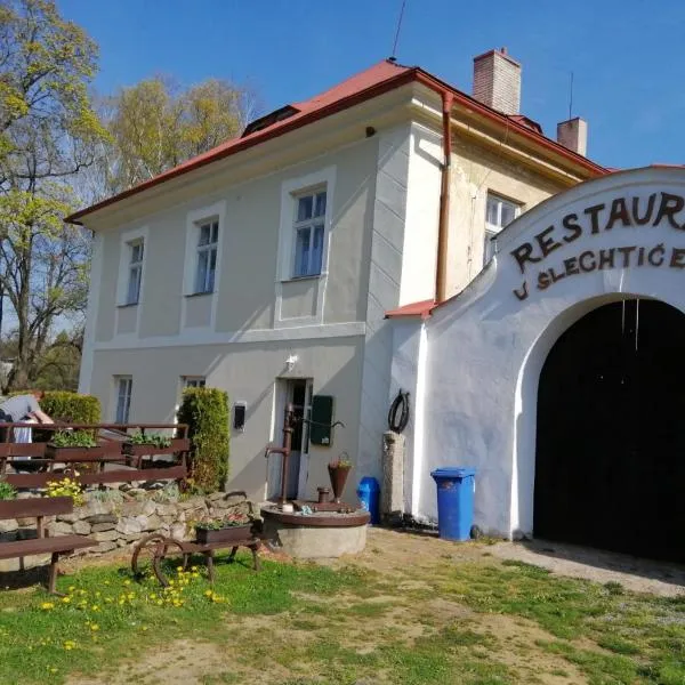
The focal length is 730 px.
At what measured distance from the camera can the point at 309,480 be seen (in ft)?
37.7

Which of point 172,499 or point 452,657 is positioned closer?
point 452,657

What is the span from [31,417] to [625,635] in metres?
8.35

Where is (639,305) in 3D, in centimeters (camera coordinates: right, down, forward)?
(332, -41, 820)

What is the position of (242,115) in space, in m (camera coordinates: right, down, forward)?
(-4.40, -9.98, 32.38)

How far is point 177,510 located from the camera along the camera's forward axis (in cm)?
816

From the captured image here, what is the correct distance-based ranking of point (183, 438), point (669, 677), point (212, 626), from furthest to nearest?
point (183, 438)
point (212, 626)
point (669, 677)

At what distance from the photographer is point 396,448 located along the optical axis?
9.75m

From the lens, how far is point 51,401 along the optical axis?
14391 millimetres

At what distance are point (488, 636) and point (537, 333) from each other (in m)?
4.33

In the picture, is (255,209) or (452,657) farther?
(255,209)

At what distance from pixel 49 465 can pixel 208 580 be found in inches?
164

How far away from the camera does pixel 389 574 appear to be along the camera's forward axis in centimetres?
698

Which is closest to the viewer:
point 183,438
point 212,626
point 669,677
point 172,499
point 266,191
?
point 669,677

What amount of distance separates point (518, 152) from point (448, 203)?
74.7 inches

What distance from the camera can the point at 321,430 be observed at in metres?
11.2

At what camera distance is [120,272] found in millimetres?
17469

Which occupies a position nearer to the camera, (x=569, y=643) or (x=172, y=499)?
(x=569, y=643)

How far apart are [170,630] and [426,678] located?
1832mm

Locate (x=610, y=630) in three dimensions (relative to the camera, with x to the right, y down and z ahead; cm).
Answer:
(196, 211, 538)

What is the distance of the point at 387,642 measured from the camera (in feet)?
16.4

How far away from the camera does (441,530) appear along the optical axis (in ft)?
29.3

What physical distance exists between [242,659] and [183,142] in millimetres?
29061
